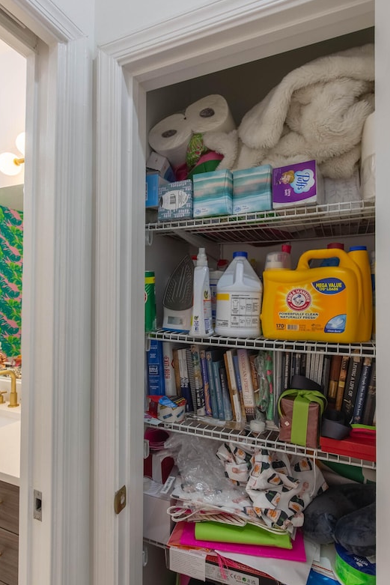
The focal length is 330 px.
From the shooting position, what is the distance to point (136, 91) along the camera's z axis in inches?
36.4

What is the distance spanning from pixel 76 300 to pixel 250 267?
1.76 feet

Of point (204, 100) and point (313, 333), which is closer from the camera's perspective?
point (313, 333)

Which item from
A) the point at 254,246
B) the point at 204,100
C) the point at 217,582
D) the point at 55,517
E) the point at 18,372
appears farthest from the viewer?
the point at 18,372

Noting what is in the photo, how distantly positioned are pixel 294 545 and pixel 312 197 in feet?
3.32

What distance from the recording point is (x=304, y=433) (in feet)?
2.91

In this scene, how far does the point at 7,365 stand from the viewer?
72.9 inches

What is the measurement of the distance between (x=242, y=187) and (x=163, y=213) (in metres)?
0.26

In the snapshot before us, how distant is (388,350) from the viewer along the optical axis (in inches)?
20.2

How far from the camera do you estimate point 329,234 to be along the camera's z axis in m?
1.25

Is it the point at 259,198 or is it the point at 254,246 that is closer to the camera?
the point at 259,198

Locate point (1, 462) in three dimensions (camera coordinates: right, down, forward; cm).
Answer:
(-73, 64, 117)

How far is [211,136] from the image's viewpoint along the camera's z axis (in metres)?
1.10

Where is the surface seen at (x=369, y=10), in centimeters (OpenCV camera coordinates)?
(35, -57, 71)

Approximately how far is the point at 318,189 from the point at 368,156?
13 centimetres

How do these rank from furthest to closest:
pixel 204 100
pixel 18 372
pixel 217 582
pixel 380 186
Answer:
pixel 18 372 → pixel 204 100 → pixel 217 582 → pixel 380 186

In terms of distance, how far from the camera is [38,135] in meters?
0.82

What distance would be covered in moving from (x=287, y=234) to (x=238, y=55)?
58 centimetres

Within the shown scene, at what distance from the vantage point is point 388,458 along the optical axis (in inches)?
19.6

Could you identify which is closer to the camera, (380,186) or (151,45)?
(380,186)

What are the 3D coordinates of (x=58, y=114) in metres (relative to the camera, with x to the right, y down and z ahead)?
(-0.33, -0.42, 0.79)

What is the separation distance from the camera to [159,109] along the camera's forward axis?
1.24m

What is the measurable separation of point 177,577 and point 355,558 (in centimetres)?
74
